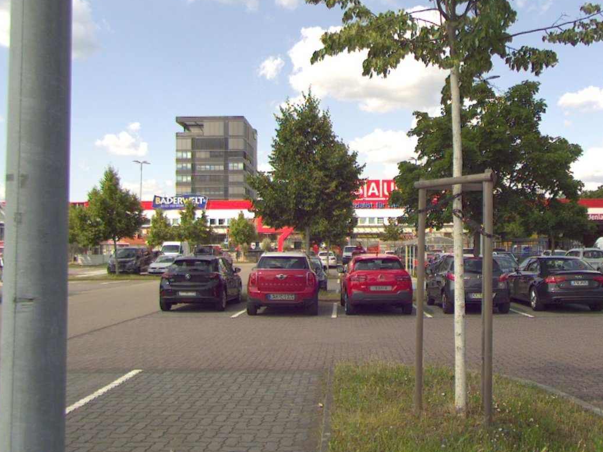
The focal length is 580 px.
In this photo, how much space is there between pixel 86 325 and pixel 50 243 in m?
10.5

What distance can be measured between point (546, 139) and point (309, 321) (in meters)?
12.2

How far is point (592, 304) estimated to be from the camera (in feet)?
48.1

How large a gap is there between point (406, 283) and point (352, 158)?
6565mm

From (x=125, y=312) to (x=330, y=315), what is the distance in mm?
5163

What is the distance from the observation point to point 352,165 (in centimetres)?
1936

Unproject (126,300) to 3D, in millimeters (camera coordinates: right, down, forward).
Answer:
(-5321, 2194, 17957)

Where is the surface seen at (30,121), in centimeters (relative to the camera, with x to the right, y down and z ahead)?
(-95, -35, 210)

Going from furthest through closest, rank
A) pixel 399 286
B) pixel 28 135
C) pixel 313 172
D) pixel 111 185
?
pixel 111 185
pixel 313 172
pixel 399 286
pixel 28 135

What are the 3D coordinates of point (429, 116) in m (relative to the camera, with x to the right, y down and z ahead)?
(4.68, -3.83, 20.77)

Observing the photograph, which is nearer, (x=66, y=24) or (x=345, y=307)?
(x=66, y=24)

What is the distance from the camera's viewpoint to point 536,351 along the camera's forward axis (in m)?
8.43

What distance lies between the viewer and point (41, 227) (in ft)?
6.93

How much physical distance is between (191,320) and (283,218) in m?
7.74

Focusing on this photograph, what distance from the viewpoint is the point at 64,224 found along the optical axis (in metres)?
2.08

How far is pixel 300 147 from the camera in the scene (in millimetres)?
18816

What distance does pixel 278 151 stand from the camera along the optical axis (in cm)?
1947

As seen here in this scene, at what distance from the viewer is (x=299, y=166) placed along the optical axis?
19.1m

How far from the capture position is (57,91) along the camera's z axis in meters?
2.21

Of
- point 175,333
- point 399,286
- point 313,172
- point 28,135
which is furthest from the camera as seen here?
point 313,172

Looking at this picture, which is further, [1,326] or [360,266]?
[360,266]

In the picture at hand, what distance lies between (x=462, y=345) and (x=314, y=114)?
39.1 ft

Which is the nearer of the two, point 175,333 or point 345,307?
point 175,333
